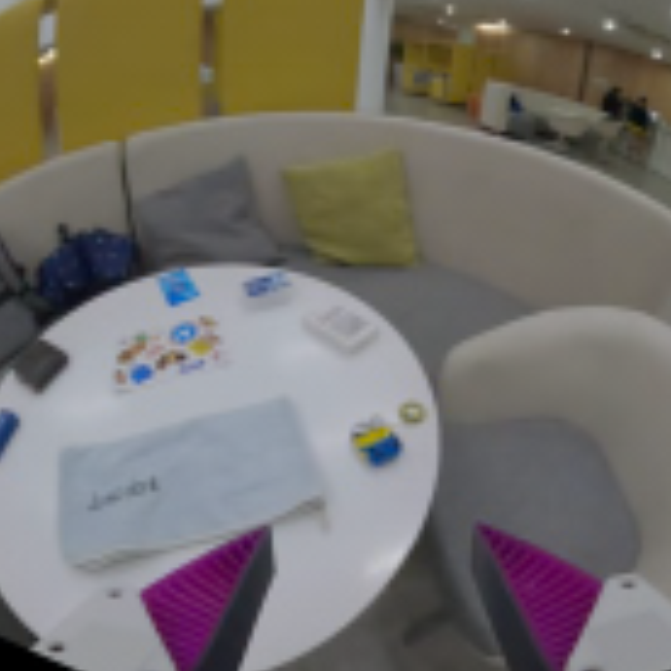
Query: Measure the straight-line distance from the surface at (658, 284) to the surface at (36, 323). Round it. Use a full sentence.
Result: The segment joining the surface at (658, 284) and the surface at (36, 323) has a length of 192 cm.
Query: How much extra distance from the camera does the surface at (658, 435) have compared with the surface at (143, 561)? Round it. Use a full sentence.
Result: With the surface at (143, 561) set to zero depth, the surface at (658, 435) sits at 25 cm.
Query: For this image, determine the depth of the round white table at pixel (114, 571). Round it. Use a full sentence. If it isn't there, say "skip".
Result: The depth of the round white table at pixel (114, 571) is 41 cm.
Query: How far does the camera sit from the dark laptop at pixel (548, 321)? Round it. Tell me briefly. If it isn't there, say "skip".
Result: skip
